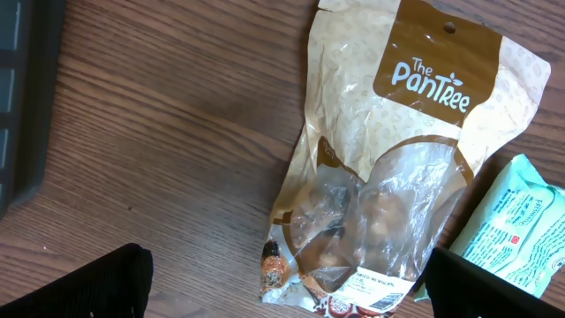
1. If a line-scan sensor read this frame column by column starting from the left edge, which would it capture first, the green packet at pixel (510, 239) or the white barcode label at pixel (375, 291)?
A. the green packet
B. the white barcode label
B.
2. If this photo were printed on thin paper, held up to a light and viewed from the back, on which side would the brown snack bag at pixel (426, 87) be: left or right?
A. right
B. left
B.
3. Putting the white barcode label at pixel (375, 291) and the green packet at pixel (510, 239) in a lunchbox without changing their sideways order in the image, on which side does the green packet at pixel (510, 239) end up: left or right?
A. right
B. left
A.
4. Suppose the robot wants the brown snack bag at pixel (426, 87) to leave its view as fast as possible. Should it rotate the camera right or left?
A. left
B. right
A.
